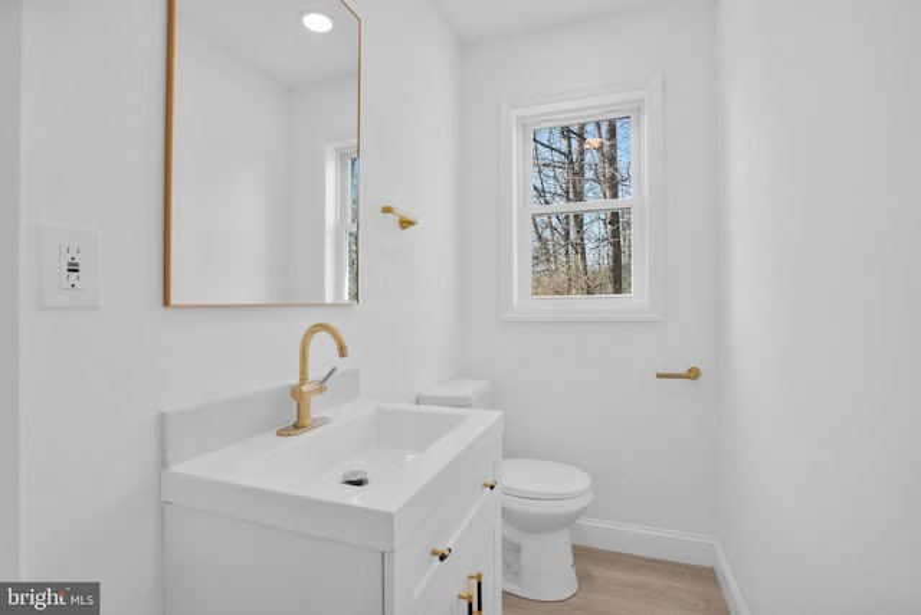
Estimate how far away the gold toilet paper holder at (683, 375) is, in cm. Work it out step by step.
Edge pixels: (655, 373), (701, 373)
Real size ≈ 20.6 cm
Apparent size = 701 - 655 = 46 px
Focal length ≈ 450 px
Depth = focal length * real size / apparent size = 450 * 20.6 / 46 = 201.5 cm
